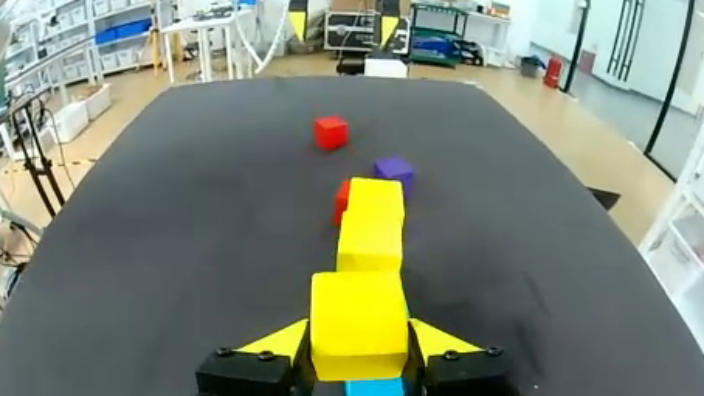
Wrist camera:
(1) Moving the red cube @ (x=332, y=131) so it sits at the end blue cube @ (x=380, y=395): farther from the camera, or closer to the camera?
Solution: Closer.
(2) If the purple cube @ (x=394, y=168) were pushed to the yellow cube @ (x=358, y=336), would it move closer to the viewer or farther from the viewer?
Solution: Closer.
(3) Is the yellow cube @ (x=358, y=336) narrow enough for the jaws at an opening of 1 centimetre?
Solution: No.
(4) Vertical direction only, in the image: which way is the purple cube @ (x=394, y=168) from the end blue cube @ (x=380, y=395), up or down?
Solution: Up.
